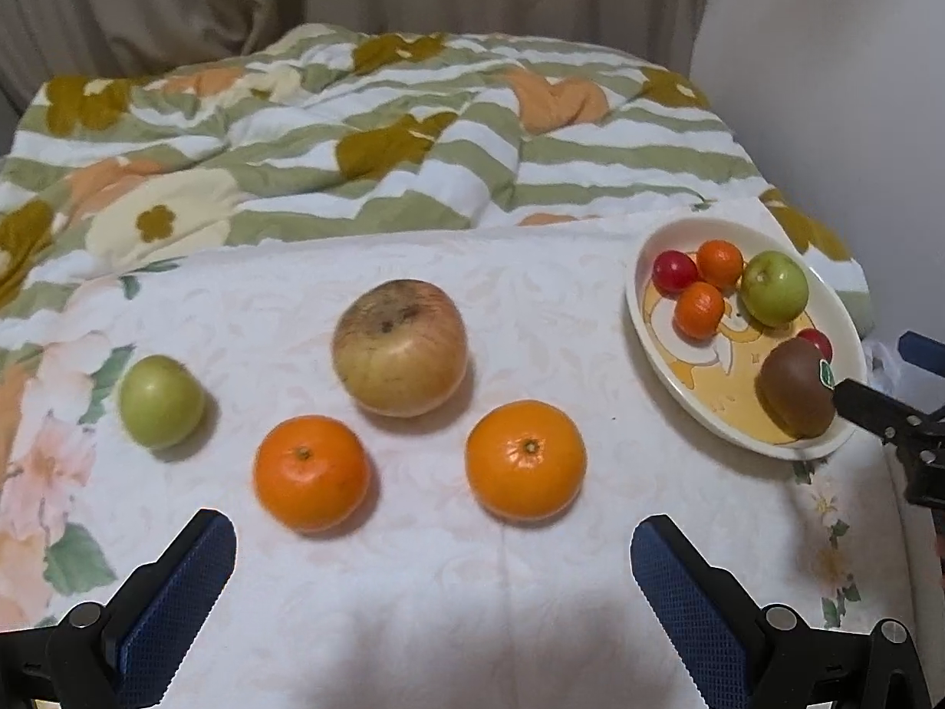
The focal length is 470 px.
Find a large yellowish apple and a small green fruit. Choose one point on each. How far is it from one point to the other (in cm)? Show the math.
Large yellowish apple: pixel (399, 347), depth ≈ 22.0 cm
Small green fruit: pixel (161, 401), depth ≈ 22.8 cm
Difference in the image plane ≈ 13.6 cm
Depth difference = 22.8 − 22.0 = 0.8 cm
Distance = √(difference in the image plane² + depth difference²) = √(13.6² + 0.8²) = 13.6 cm
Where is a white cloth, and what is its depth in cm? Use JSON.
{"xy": [424, 679], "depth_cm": 19.5}
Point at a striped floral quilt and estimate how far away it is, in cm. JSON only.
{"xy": [363, 142], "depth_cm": 65.5}
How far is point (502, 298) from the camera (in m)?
0.31
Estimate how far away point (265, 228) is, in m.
0.61
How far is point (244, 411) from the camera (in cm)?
27.0
